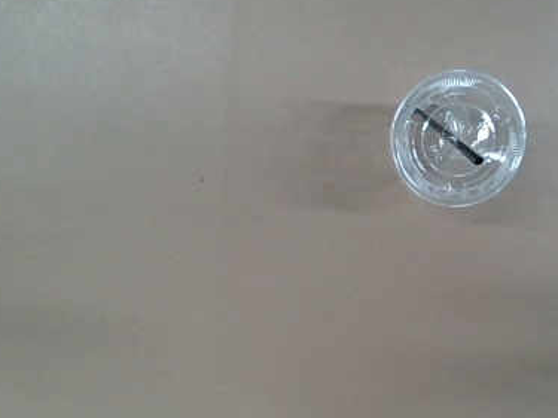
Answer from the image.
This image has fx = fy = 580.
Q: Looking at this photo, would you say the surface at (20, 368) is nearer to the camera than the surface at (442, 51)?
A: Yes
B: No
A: B
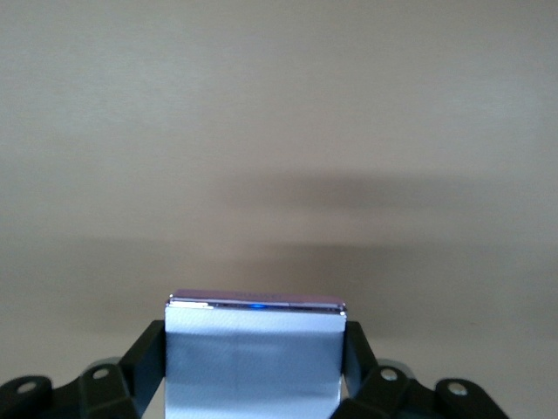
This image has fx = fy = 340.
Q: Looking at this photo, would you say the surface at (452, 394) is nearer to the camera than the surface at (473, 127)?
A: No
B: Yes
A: B
